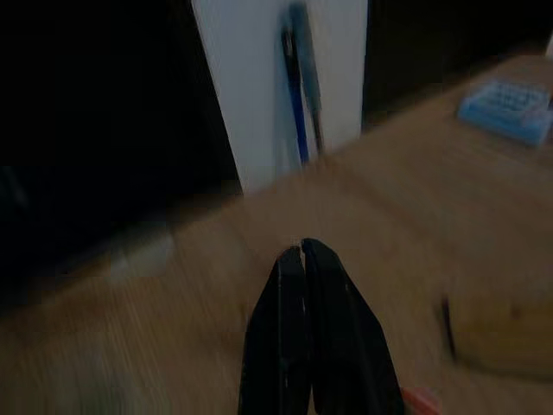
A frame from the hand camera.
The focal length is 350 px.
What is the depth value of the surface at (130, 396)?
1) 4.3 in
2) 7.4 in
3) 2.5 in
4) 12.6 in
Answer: 2
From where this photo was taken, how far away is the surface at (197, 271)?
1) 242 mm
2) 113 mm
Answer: 1
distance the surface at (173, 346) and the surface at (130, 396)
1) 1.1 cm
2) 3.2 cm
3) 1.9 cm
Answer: 2
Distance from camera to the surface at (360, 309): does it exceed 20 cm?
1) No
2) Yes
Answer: 1
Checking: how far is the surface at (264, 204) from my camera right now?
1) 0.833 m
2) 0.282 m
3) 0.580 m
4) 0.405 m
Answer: 2
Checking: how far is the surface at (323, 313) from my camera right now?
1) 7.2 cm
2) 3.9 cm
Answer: 1
